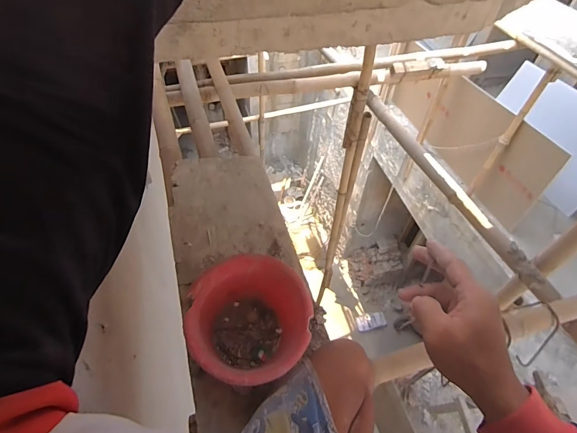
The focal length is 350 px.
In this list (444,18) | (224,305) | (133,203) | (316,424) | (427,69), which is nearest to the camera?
(133,203)

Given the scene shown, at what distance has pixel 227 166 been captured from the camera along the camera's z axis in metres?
1.242

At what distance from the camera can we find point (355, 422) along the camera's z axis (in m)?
0.653

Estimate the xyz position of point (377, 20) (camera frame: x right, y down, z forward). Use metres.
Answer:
(0.254, -0.560, 1.009)

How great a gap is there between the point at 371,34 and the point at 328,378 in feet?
3.037

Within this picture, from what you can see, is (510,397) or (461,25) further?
(461,25)

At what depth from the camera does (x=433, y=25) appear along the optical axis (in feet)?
3.568

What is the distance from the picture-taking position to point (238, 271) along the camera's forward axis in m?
0.788

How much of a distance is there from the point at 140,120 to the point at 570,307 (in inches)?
56.27

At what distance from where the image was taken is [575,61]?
7.166 ft

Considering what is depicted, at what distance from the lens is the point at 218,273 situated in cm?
77.3

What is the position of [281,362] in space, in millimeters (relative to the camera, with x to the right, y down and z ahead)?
(-14, 283, 685)

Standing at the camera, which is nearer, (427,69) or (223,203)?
(223,203)

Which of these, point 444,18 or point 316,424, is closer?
point 316,424

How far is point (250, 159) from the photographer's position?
129.4 cm

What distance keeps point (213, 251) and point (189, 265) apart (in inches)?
3.11

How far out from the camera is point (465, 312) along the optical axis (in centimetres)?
30.6

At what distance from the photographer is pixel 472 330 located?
295 mm

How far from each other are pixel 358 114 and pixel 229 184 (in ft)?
3.774

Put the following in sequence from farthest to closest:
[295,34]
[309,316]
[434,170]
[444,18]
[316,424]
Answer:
[434,170], [444,18], [295,34], [309,316], [316,424]

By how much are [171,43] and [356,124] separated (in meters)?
1.382

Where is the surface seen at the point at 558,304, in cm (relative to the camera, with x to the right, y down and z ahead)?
(91.0, 29.6, 119.1)

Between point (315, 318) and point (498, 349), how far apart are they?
2.014 ft
